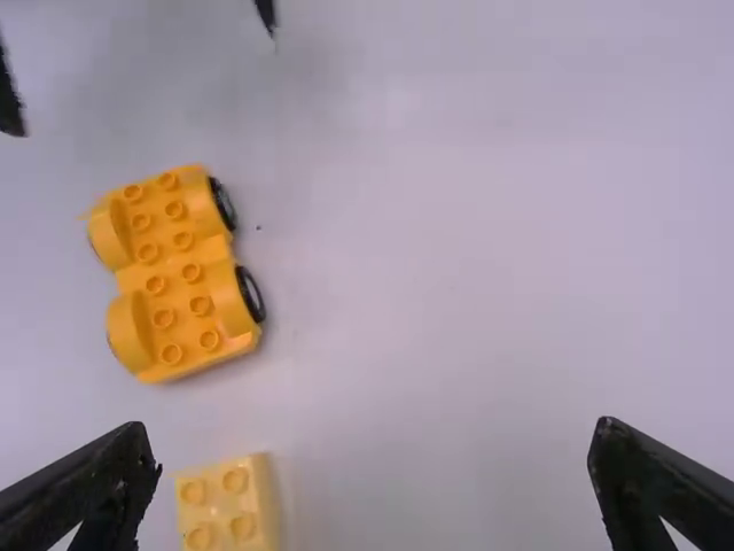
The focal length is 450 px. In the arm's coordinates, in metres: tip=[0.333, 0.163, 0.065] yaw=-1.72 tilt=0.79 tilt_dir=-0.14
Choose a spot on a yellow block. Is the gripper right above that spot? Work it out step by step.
Yellow block: pixel (225, 499)
Where the gripper would land: (374, 442)
Offset right in the picture ≈ -0.057 m
Offset up in the picture ≈ -0.021 m
Picture right, in the arm's axes = (cos(yaw), sin(yaw)) = (cos(-1.72), sin(-1.72)) = (-0.149, -0.989)
Picture up, in the arm's axes = (-sin(yaw), cos(yaw)) = (0.989, -0.149)
Move = offset right · picture right + offset up · picture up = -0.057 · (-0.149, -0.989) + (-0.021) · (0.989, -0.149) = (-0.012, 0.060) m
New position = tip + move = (0.333, 0.163) + (-0.012, 0.060) = (0.321, 0.223) m
Distance to move = √((-0.012)² + 0.060²) = 0.061 m
Lined up (within 0.02 m)? 0.061 ≥ 0.02, so no
